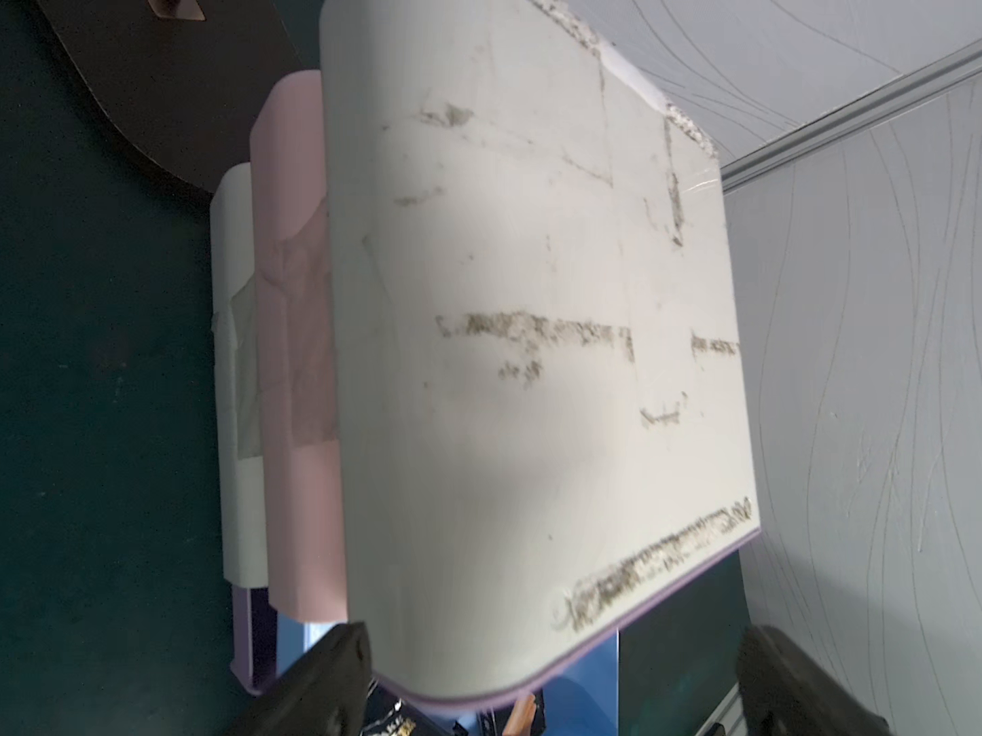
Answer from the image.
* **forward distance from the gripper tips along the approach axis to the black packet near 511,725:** 9 cm
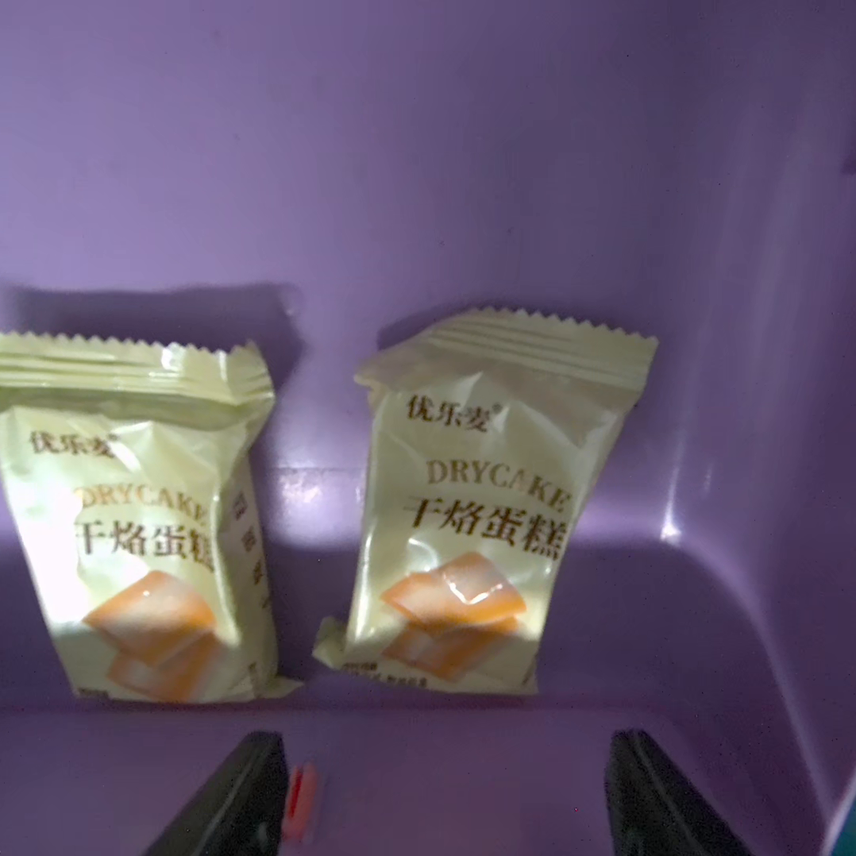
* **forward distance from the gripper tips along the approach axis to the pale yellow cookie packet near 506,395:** 3 cm
